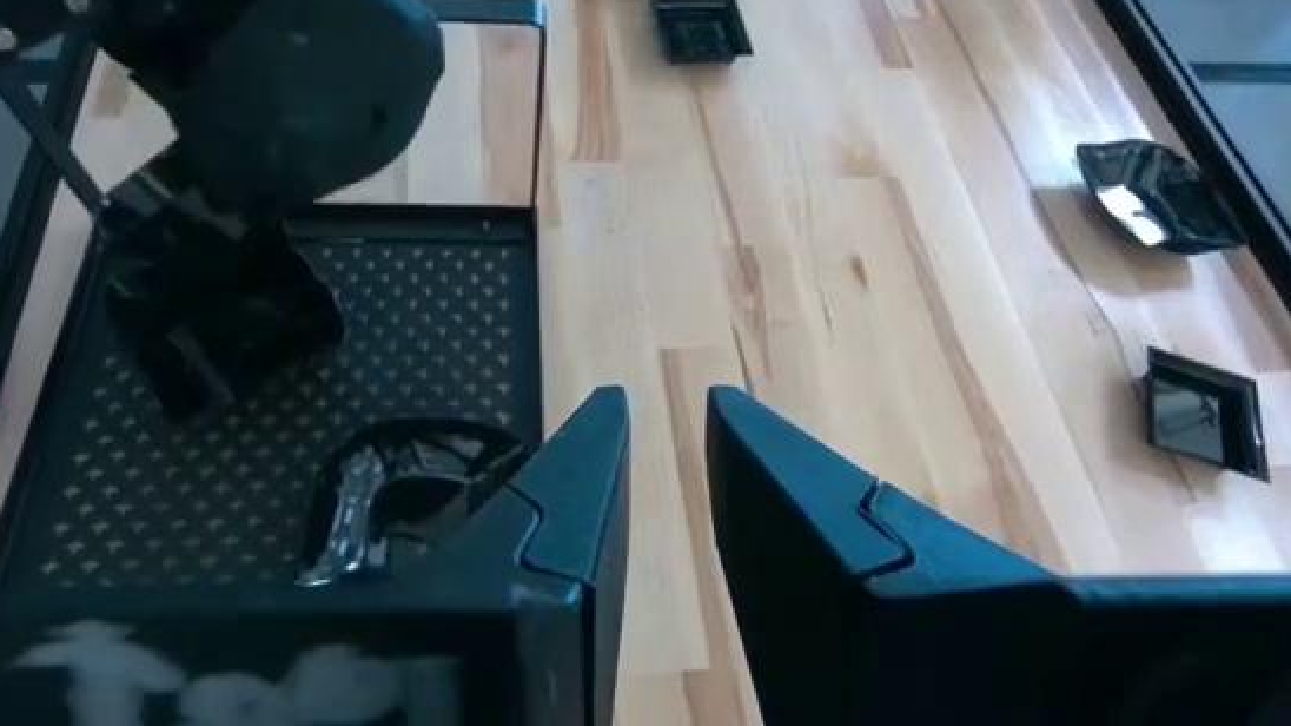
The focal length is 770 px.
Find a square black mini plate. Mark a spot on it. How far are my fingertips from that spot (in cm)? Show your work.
Where the fingertips would meet: at (687, 429), depth ≈ 10.9 cm
Square black mini plate: at (700, 27), depth ≈ 52.7 cm
Forward = object depth − fingertip depth = 52.7 − 10.9 = 41.8 cm
Right of the fingertips ≈ 5.0 cm
Down from the fingertips ≈ -20.5 cm
Total distance = √(forward² + right² + down²) = √(41.8² + 5.0² + (-20.5)²) = 46.8 cm
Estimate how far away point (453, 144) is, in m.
0.463
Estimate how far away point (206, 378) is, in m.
0.359
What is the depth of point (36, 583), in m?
0.319
